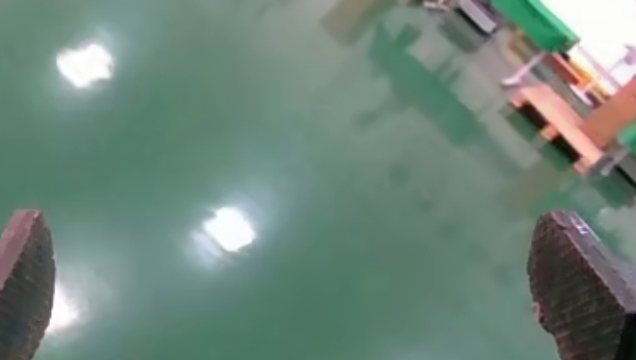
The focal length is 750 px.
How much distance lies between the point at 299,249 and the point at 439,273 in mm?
762

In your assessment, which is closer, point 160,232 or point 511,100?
point 160,232

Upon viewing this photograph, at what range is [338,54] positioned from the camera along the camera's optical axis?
3.890m

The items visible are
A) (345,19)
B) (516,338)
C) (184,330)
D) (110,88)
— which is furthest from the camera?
(345,19)

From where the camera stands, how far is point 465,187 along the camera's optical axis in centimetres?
373.8

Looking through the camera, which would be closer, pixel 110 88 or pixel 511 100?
pixel 110 88

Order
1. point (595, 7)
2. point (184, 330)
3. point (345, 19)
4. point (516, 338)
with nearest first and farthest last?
point (184, 330), point (516, 338), point (345, 19), point (595, 7)

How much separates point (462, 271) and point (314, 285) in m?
0.959

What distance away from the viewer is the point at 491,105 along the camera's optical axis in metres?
5.056

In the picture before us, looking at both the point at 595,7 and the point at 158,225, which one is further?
the point at 595,7

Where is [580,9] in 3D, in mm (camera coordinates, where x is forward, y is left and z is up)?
(6110, -2033, 1336)

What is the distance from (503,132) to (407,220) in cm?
196.5

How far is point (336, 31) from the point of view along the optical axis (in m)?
4.088

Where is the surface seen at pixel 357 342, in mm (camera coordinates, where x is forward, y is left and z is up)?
(2263, -113, -487)

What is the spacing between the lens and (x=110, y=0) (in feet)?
8.894

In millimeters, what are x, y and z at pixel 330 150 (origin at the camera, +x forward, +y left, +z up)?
(3048, -40, 120)

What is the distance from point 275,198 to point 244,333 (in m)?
0.662

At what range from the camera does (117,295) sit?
1.741 m

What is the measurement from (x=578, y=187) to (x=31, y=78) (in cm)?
382.5

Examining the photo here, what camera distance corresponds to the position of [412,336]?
8.143 ft

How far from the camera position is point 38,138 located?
193.9 cm

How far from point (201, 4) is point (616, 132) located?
3039 mm

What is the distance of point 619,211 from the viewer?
16.689 feet
